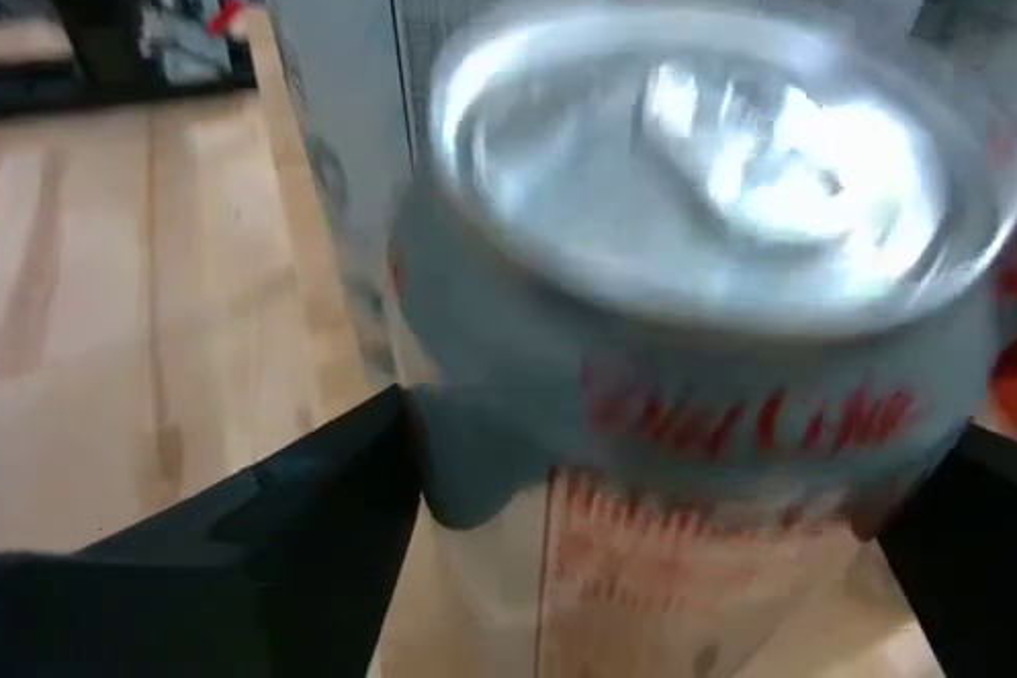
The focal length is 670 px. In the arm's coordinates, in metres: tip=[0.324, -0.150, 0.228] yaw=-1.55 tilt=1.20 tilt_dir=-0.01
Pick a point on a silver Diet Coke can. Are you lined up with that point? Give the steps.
Silver Diet Coke can: at (706, 351)
Where the gripper would land if lowered vertically: (651, 416)
Gap right in the image: about -0.004 m
Gap up in the image: about -0.029 m (measured parallel to the ground, though from here the point appears above the landing spot)
Image right, in the arm's axes = (cos(yaw), sin(yaw)) = (cos(-1.55), sin(-1.55)) = (0.021, -1.000)
Image up, in the arm's axes = (-sin(yaw), cos(yaw)) = (1.000, 0.021)
Move = gap right * image right + gap up * image up = -0.004 * (0.021, -1.000) + (-0.029) * (1.000, 0.021) = (-0.029, 0.003) m
Goal = tip + move = (0.324, -0.150) + (-0.029, 0.003) = (0.295, -0.147) m
Length of the move = sqrt((-0.029)^2 + 0.003^2) = 0.029 m
Lined up (within 0.02 m)? 0.029 >= 0.02, so no
